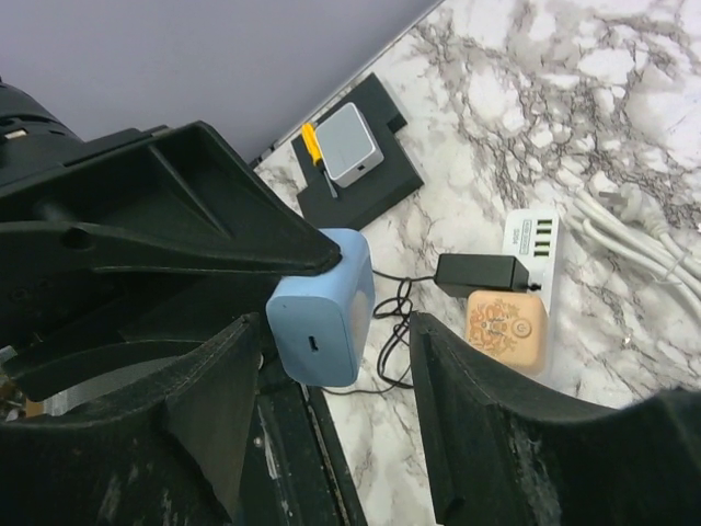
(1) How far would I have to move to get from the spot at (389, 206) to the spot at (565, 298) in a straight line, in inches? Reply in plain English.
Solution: Measured point to point, the spot at (389, 206) and the spot at (565, 298) are 9.1 in apart.
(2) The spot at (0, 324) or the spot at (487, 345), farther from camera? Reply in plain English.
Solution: Between the spot at (487, 345) and the spot at (0, 324), the one that lies farther from the camera is the spot at (487, 345).
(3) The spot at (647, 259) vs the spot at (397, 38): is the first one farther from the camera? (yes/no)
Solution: no
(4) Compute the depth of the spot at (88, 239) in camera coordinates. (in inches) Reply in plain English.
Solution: The photo places the spot at (88, 239) at a depth of 5.2 in.
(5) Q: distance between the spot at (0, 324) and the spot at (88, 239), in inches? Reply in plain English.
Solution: Taking depth into account, the spot at (0, 324) and the spot at (88, 239) are 2.2 in apart.
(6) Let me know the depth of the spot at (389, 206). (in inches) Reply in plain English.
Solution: The z-distance from the camera to the spot at (389, 206) is 21.1 in.
